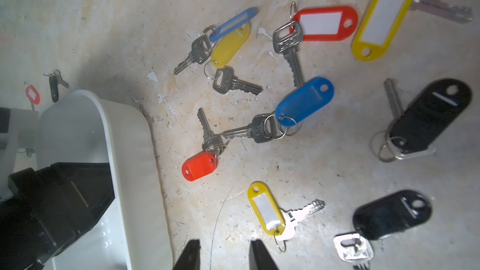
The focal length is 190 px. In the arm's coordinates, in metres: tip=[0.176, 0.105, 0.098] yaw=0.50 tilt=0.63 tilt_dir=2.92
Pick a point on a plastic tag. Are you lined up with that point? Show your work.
Plastic tag: at (314, 95)
Going straight down, the gripper lands at: (264, 197)
Gap right in the image ≈ 0.037 m
Gap up in the image ≈ 0.085 m
Image right, in the arm's axes = (cos(yaw), sin(yaw)) = (cos(0.50), sin(0.50)) = (0.878, 0.479)
Image up, in the arm's axes = (-sin(yaw), cos(yaw)) = (-0.479, 0.878)
Move = gap right · image right + gap up · image up = 0.037 · (0.878, 0.479) + 0.085 · (-0.479, 0.878) = (-0.008, 0.092) m
Goal = tip + move = (0.176, 0.105) + (-0.008, 0.092) = (0.168, 0.197) m
Length of the move = √((-0.008)² + 0.092²) = 0.092 m
Lined up (within 0.02 m)? 0.092 ≥ 0.02, so no
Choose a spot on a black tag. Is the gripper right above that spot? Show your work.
Black tag: at (415, 121)
Going straight down, the gripper lands at: (264, 197)
Gap right in the image ≈ 0.099 m
Gap up in the image ≈ 0.064 m
Image right, in the arm's axes = (cos(yaw), sin(yaw)) = (cos(0.50), sin(0.50)) = (0.878, 0.479)
Image up, in the arm's axes = (-sin(yaw), cos(yaw)) = (-0.479, 0.878)
Move = gap right · image right + gap up · image up = 0.099 · (0.878, 0.479) + 0.064 · (-0.479, 0.878) = (0.056, 0.104) m
Goal = tip + move = (0.176, 0.105) + (0.056, 0.104) = (0.232, 0.209) m
Length of the move = √(0.056² + 0.104²) = 0.118 m
Lined up (within 0.02 m)? 0.118 ≥ 0.02, so no
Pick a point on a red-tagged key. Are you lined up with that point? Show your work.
Red-tagged key: at (202, 164)
Going straight down, the gripper lands at: (264, 197)
Gap right in the image ≈ -0.068 m
Gap up in the image ≈ 0.024 m
Image right, in the arm's axes = (cos(yaw), sin(yaw)) = (cos(0.50), sin(0.50)) = (0.878, 0.479)
Image up, in the arm's axes = (-sin(yaw), cos(yaw)) = (-0.479, 0.878)
Move = gap right · image right + gap up · image up = -0.068 · (0.878, 0.479) + 0.024 · (-0.479, 0.878) = (-0.071, -0.012) m
Goal = tip + move = (0.176, 0.105) + (-0.071, -0.012) = (0.105, 0.093) m
Length of the move = √((-0.071)² + (-0.012)²) = 0.072 m
Lined up (within 0.02 m)? 0.072 ≥ 0.02, so no
